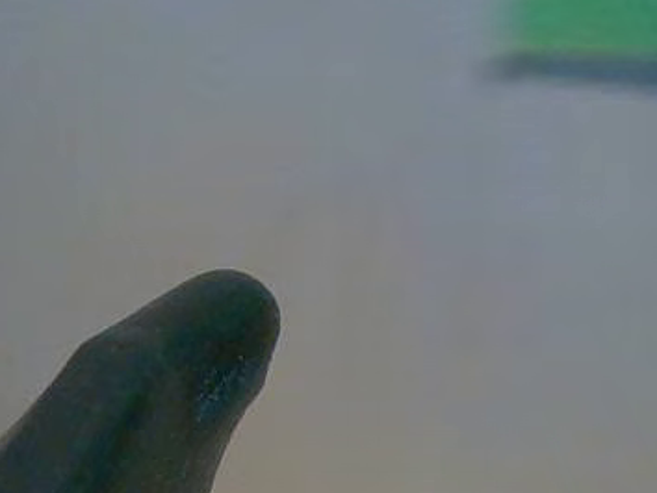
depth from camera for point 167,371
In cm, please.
Its depth is about 7.7 cm.
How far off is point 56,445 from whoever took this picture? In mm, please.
About 66 mm from the camera.
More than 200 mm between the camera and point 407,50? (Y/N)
Y
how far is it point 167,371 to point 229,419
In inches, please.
The distance is about 0.7 in.
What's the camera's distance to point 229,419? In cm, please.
Close to 9.3 cm.
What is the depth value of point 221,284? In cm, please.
10.0 cm or so.
